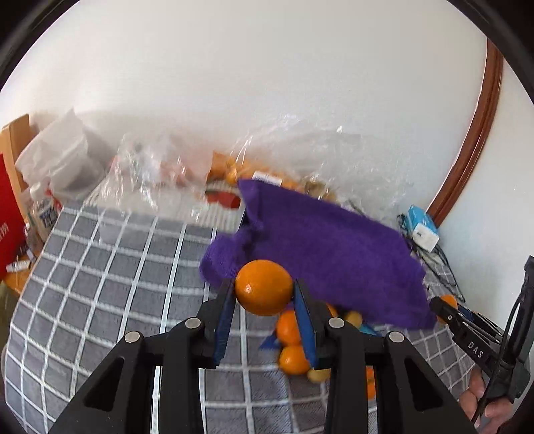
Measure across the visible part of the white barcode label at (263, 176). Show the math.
Actual span ≈ 5.7 cm
Edge pixels: (253, 174), (282, 182)
Apparent span = √((282 − 253)² + (182 − 174)²) = 30 px
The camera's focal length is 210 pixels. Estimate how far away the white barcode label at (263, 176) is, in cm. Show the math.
Distance = focal length × actual span / apparent span = 210 × 5.7 / 30 = 39.9 cm
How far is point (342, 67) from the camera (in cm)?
32.2
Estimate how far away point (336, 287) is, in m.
0.27
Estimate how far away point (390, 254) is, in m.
0.36
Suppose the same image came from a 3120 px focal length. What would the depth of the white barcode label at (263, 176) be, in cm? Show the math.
Distance = focal length × actual span / apparent span = 3120 × 5.7 / 30 = 592.8 cm
